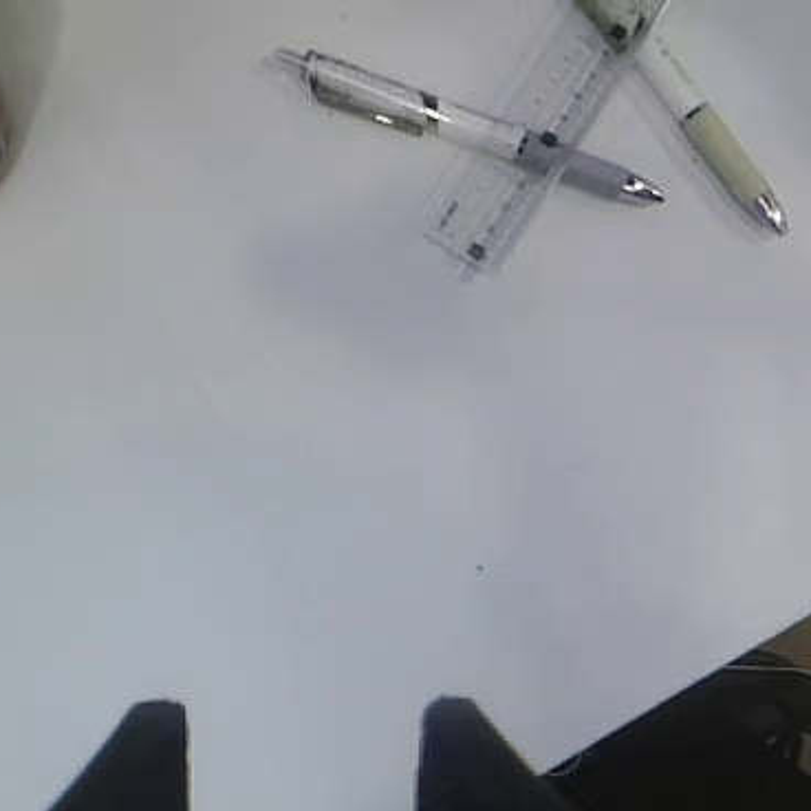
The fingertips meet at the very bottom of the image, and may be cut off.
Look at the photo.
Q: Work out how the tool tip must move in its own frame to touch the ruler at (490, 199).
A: Right: 0.071 metres, up: 0.030 metres, forward: 0.306 metres.
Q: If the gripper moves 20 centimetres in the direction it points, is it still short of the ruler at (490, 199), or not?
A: Yes.
